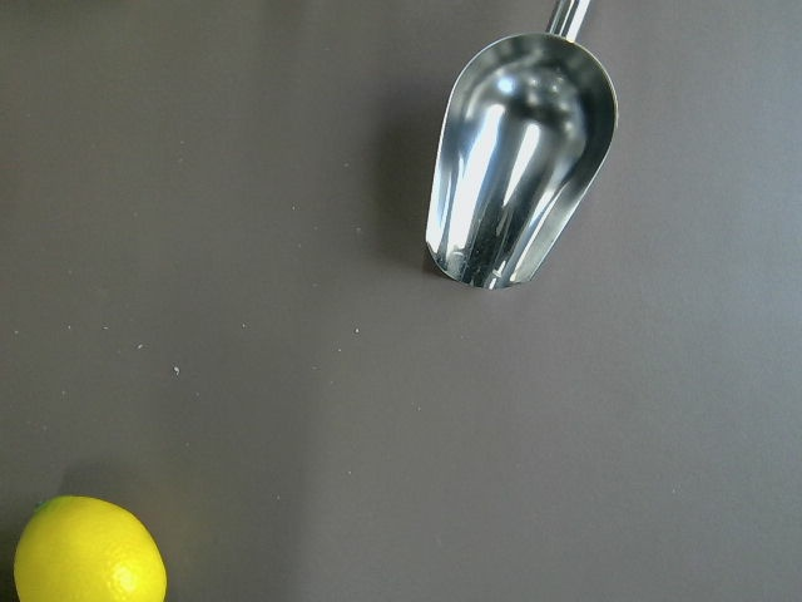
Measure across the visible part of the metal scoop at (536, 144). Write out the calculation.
Physical size ≈ 9.4 cm
Edges: (446, 114), (600, 166)
Size in the image = √((600 − 446)² + (166 − 114)²) = 163 px
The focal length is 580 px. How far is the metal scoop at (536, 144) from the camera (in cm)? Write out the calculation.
Depth = focal length × physical size / size in the image = 580 × 9.4 / 163 = 33.4 cm
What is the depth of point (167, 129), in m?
0.369
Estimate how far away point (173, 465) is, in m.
0.353
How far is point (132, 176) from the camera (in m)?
0.366
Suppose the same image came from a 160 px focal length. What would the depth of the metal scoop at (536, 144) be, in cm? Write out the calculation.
Depth = focal length × physical size / size in the image = 160 × 9.4 / 163 = 9.2 cm
